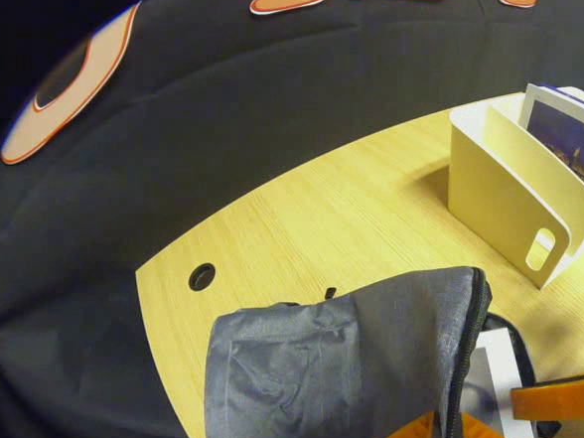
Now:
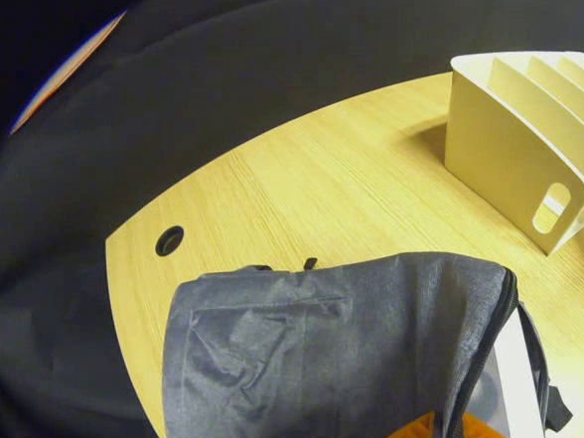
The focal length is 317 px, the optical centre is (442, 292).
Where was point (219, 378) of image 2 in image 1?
[260, 399]
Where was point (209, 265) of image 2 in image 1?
[242, 300]
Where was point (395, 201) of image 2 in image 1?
[405, 243]
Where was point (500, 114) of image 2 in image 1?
[493, 168]
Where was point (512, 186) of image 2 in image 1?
[507, 228]
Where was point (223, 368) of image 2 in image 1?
[264, 390]
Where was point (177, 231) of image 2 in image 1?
[208, 268]
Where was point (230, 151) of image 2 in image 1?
[252, 192]
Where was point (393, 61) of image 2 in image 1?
[397, 104]
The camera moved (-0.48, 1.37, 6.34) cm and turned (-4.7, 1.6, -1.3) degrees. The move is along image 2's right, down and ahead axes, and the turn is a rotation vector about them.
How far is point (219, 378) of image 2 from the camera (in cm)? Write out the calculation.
Same point in image 1: (260, 399)
Lens distortion: too large to triangulate
Depth ≈ 23.8 cm
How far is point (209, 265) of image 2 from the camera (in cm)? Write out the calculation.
Same point in image 1: (242, 300)
Lens distortion: too large to triangulate
Depth ≈ 33.3 cm
